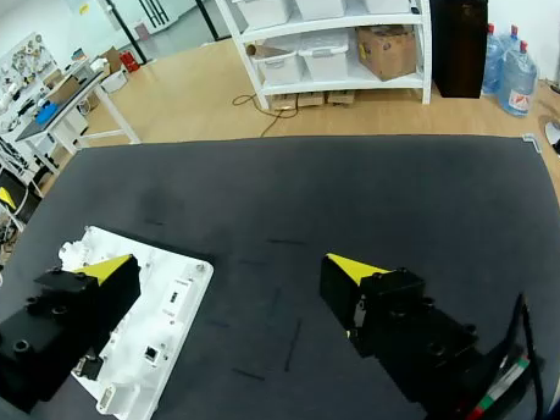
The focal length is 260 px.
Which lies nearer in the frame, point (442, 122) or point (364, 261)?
point (364, 261)

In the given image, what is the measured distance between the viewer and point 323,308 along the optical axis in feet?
0.824

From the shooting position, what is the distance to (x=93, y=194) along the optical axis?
0.466m

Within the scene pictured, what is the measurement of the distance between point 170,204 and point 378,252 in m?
0.312

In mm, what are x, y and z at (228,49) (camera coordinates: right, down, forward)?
(-546, -1832, 2509)

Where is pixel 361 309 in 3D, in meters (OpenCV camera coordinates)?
(0.029, 0.035, 0.083)

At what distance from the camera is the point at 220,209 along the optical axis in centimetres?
35.7

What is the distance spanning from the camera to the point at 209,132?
1674 millimetres

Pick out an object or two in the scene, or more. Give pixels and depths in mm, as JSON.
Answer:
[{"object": "board", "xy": [184, 277], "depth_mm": 304}]

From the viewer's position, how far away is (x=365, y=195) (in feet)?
1.010

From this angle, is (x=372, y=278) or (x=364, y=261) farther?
(x=364, y=261)

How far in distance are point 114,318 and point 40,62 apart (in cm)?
427.2

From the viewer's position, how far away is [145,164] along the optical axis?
470mm

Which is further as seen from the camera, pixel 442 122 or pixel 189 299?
pixel 442 122

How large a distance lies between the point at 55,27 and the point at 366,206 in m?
4.564

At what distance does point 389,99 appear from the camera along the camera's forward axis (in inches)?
54.41

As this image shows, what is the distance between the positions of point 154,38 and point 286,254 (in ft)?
13.039

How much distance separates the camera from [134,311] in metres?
0.288
